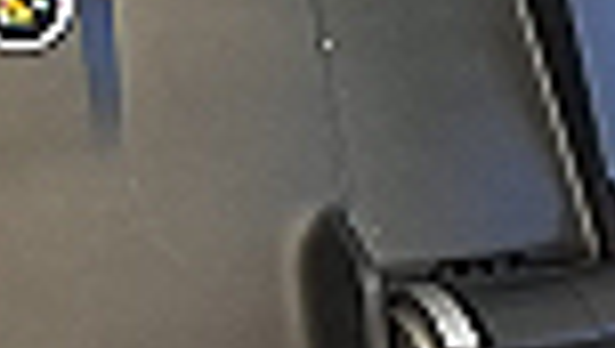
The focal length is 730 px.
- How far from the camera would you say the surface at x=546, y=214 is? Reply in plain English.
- About 51.7 cm.
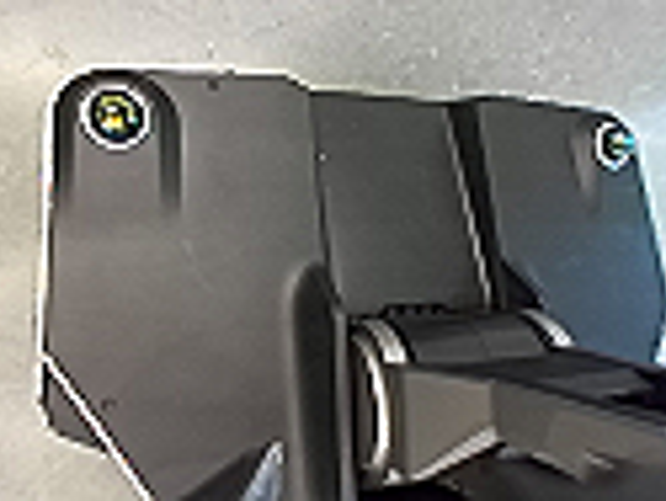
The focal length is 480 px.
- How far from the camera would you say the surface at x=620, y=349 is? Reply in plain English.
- About 53.8 cm.
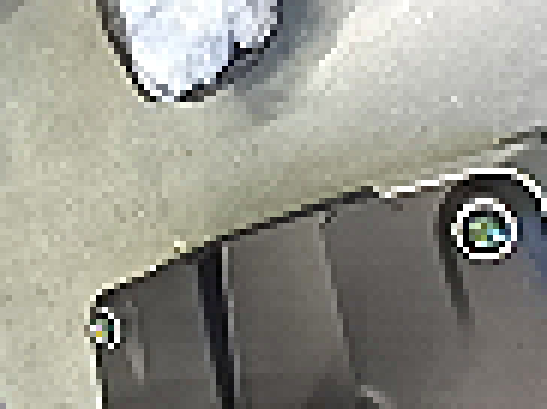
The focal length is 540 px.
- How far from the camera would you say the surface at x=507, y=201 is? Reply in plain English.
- About 44.3 cm.
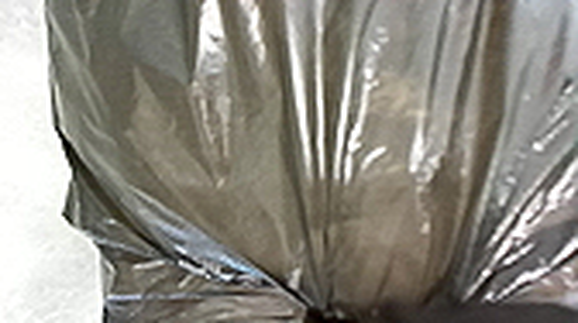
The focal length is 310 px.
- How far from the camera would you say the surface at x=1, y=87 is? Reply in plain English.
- About 47.0 cm.
